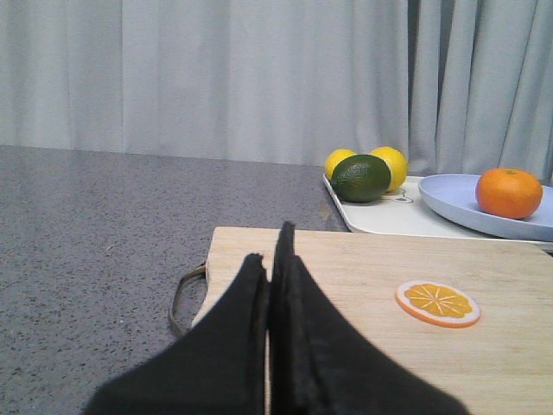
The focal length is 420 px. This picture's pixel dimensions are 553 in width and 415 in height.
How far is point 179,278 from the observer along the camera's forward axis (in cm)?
34.7

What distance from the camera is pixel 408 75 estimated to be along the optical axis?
74.8cm

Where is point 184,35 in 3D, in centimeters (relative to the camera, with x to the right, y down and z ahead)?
(-15.4, -25.5, 70.8)

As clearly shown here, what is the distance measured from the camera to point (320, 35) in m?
0.722

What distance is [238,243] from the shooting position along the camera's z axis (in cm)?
38.6

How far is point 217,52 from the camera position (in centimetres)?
72.0

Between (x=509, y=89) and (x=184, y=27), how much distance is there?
58.3cm

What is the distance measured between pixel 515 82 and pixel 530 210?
34.8 centimetres

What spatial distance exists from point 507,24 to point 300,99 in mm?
378

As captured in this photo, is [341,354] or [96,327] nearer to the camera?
[341,354]

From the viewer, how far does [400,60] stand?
72.8cm

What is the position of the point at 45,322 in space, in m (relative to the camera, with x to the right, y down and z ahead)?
(-0.151, 0.088, 0.279)

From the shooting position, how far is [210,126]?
2.486 ft

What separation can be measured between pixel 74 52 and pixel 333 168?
465 millimetres

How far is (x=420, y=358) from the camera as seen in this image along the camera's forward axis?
0.251 metres

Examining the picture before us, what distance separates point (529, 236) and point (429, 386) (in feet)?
1.524

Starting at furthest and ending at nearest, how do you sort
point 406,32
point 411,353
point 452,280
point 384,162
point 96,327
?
point 406,32 > point 384,162 > point 452,280 > point 96,327 > point 411,353

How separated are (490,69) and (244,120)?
448mm

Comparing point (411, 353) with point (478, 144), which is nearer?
point (411, 353)

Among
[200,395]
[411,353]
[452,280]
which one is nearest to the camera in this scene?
[200,395]

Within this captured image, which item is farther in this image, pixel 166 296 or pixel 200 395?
pixel 166 296

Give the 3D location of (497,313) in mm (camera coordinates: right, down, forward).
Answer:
(158, 90, 306)

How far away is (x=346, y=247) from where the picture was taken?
0.395 metres
